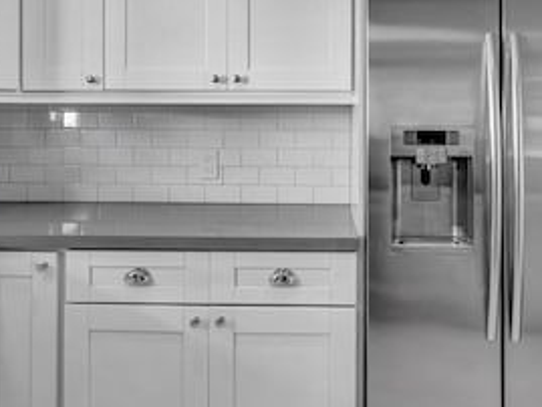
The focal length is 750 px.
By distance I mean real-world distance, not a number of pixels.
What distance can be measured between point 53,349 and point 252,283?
666mm

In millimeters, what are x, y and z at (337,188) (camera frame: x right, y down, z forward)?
(275, -64, 3074)

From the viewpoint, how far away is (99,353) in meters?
2.47

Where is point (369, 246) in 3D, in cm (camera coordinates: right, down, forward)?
(29, 13, 222)

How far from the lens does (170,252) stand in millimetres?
2419

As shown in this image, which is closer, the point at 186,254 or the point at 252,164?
the point at 186,254

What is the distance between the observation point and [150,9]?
8.94ft

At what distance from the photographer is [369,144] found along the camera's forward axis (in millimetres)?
2195

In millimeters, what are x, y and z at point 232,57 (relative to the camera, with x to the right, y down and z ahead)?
(-137, -533, 2716)

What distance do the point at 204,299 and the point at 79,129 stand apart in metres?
1.12

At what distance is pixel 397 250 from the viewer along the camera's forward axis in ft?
7.25

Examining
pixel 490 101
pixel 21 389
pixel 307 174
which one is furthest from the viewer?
pixel 307 174

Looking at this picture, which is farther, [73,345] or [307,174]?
[307,174]

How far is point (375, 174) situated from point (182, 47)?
3.15 ft

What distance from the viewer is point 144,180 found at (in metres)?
3.15

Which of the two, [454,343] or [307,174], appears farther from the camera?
[307,174]

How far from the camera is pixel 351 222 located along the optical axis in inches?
103

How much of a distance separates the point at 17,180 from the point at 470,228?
1.93 meters

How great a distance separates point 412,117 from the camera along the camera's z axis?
217 cm

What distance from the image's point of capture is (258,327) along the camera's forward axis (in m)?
2.40

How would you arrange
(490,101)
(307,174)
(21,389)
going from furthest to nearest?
(307,174), (21,389), (490,101)

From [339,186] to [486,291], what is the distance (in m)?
1.01

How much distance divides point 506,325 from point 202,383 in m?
0.95
